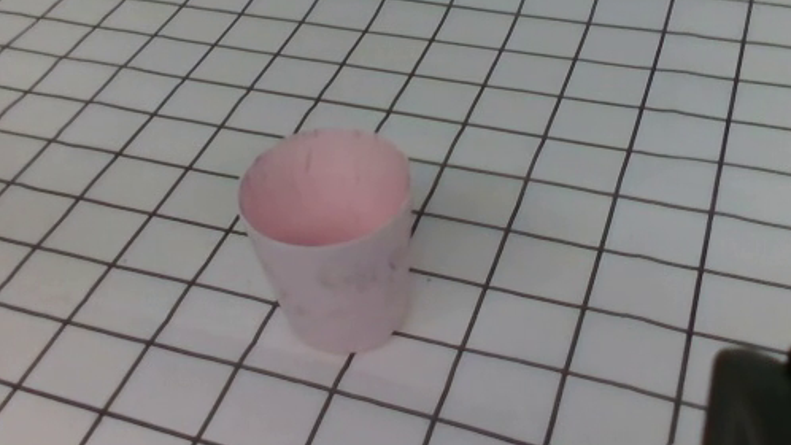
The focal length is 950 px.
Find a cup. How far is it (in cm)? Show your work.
Pixel: (324, 201)
Edges: (325, 129), (325, 350)
Size in pixels = 350 - 129 = 221 px
True size ≈ 10.6 cm
Depth = focal length · true size / size in pixels = 950 · 10.6 / 221 = 45.6 cm
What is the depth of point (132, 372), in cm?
45.7
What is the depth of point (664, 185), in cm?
52.4
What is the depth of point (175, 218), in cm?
53.1
